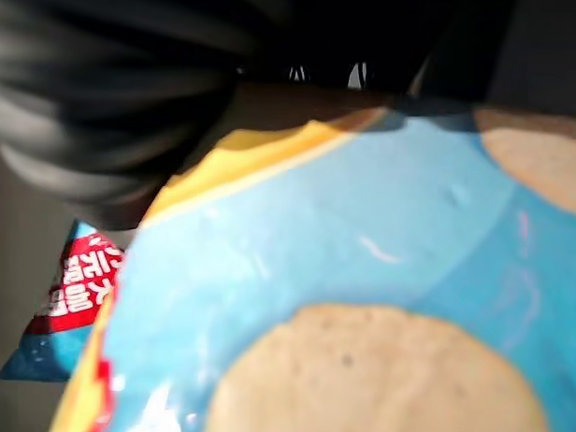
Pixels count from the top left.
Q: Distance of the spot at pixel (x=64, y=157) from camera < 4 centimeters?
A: no
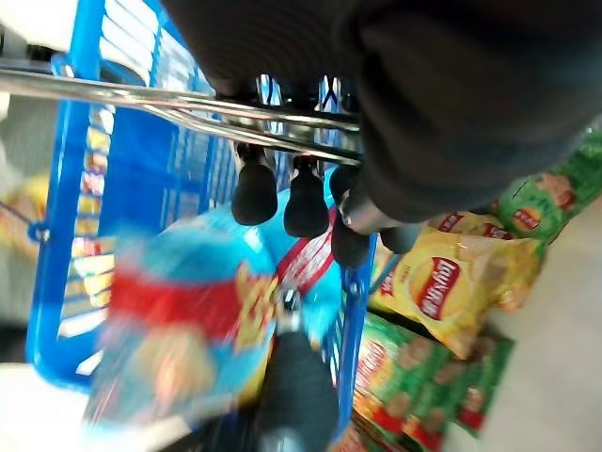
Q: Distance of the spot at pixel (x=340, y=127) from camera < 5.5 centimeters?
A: no
